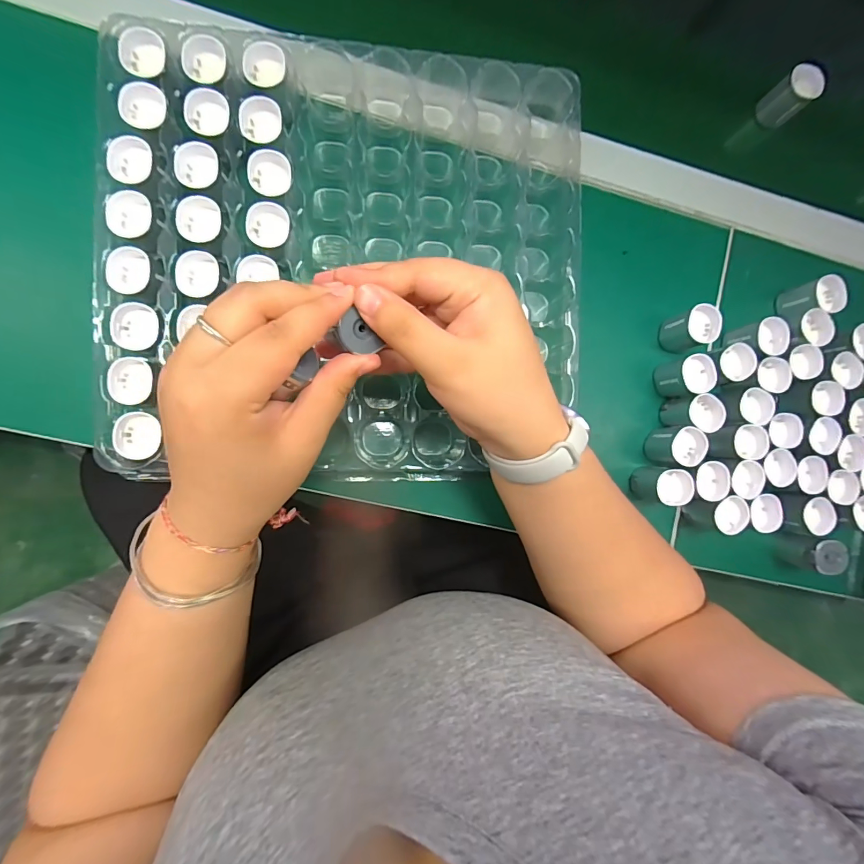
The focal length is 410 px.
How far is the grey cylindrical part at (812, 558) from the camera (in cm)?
34.4
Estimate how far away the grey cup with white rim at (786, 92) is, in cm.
36.8
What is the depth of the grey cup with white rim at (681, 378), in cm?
33.9
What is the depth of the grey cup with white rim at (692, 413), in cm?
33.9
